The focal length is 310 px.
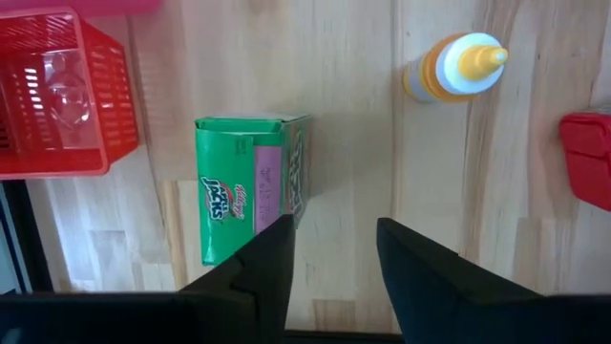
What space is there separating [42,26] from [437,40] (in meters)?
0.283

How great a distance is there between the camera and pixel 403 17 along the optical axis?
227mm

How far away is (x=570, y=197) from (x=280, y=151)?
0.243m

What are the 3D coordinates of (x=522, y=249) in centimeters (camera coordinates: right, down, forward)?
(17.9, 6.2, 25.5)

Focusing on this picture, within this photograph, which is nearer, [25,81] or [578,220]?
[578,220]

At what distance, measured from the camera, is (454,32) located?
22.5 cm

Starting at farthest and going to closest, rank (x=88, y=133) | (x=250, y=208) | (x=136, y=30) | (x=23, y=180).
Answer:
1. (x=23, y=180)
2. (x=88, y=133)
3. (x=136, y=30)
4. (x=250, y=208)

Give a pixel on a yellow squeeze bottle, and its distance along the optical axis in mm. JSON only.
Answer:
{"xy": [456, 71], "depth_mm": 143}

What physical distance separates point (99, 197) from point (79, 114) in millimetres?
79

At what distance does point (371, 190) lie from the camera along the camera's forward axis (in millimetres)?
259

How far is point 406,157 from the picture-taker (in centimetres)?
25.0

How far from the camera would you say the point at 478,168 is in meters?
0.245

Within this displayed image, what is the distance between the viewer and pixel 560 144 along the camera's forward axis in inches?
9.14

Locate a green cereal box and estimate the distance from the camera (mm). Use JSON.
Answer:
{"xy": [246, 191], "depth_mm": 140}

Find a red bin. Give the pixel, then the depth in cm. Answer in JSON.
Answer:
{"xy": [57, 96], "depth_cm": 27.1}

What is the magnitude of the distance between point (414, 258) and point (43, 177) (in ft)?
0.914

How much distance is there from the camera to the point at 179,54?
0.835 feet

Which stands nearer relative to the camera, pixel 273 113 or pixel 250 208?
pixel 250 208

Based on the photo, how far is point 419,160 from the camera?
0.817ft

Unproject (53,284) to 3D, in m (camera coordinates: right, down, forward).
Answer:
(-0.272, 0.117, 0.327)
